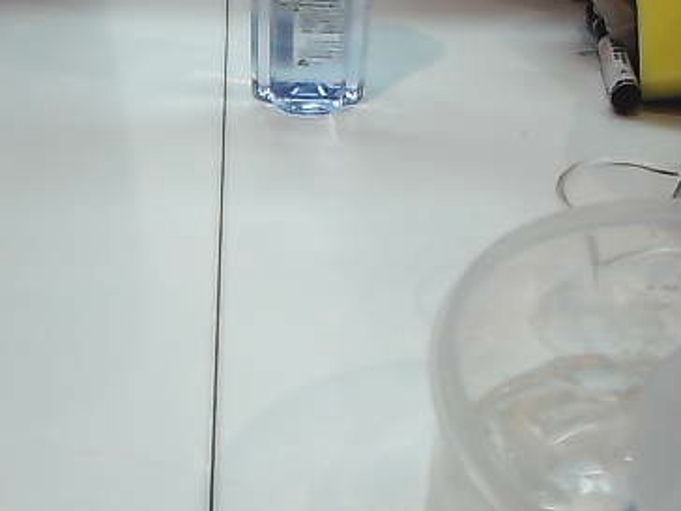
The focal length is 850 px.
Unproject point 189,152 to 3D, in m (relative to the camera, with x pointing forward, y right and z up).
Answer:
(0.414, -0.073, 0.050)

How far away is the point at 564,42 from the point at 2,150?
1.154 ft

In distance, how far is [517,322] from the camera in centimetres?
32.3

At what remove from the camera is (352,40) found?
1.453ft

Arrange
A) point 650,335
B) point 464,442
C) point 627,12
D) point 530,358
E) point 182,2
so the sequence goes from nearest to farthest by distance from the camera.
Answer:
point 464,442 → point 650,335 → point 530,358 → point 627,12 → point 182,2

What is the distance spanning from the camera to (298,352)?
300 mm

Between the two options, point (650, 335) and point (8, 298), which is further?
point (8, 298)

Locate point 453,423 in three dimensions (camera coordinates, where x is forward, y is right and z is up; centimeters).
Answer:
(25.7, 3.4, -5.1)

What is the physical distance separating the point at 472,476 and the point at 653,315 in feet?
0.307

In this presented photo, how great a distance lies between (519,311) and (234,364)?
0.367 ft

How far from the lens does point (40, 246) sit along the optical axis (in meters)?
0.343

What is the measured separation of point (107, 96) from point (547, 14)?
12.27 inches

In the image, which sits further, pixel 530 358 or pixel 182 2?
pixel 182 2

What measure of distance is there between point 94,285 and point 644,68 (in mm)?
316

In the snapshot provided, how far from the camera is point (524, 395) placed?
26.0 cm

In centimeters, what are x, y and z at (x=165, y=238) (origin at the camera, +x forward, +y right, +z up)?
(35.4, -7.3, 0.7)

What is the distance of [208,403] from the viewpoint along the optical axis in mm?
276

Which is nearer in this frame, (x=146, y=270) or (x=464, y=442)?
(x=464, y=442)

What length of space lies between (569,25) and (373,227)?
28.8 centimetres

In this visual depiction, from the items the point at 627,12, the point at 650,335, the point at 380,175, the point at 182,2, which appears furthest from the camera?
the point at 182,2

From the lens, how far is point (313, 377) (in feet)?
0.954

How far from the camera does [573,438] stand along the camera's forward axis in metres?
0.249

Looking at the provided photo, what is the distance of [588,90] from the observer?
0.501m
